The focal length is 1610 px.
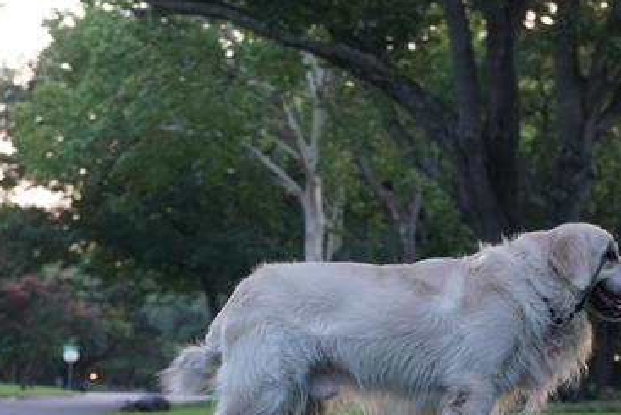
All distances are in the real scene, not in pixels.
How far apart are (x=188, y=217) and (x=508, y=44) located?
108 ft

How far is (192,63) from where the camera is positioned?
3758cm

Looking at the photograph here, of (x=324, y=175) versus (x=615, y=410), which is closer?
(x=615, y=410)

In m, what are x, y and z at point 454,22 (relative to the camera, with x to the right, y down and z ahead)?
(1.98, -2.54, 22.18)

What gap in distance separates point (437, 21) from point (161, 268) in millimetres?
32294

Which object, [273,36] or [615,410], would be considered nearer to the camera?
[273,36]

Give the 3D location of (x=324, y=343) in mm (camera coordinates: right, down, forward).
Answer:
(78, 782, 9285)

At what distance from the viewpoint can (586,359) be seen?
391 inches

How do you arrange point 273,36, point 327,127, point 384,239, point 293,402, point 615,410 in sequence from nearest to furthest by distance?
point 293,402 < point 273,36 < point 615,410 < point 327,127 < point 384,239

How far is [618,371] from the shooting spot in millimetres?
54729

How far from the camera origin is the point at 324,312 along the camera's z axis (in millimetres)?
9321

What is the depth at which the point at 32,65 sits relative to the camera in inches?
2007

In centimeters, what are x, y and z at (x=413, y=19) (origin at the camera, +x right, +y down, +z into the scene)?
(152, -277, 2381)

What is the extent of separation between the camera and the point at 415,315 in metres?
9.37

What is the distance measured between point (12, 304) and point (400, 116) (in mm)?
31598

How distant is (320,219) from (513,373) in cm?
3259

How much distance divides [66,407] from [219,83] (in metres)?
10.7

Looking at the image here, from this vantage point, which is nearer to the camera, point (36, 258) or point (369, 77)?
point (369, 77)

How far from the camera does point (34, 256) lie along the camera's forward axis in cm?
5507

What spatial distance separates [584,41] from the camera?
2194cm

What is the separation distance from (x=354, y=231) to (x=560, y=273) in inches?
1800

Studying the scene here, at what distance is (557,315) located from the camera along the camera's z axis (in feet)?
31.2

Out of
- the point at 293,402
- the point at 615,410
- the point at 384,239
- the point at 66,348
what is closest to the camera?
the point at 293,402
